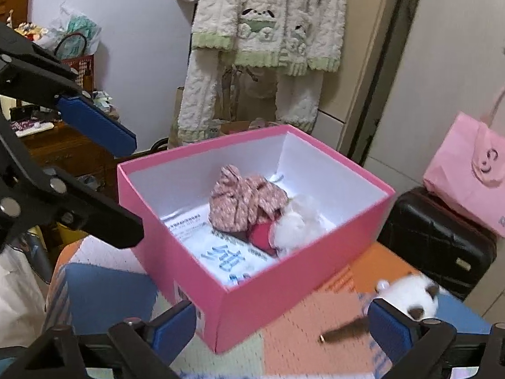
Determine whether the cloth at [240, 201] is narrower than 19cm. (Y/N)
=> Y.
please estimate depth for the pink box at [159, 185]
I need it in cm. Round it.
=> 39cm.
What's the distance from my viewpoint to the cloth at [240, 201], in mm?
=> 410mm.
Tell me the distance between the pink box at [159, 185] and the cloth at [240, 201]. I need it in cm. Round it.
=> 11cm.
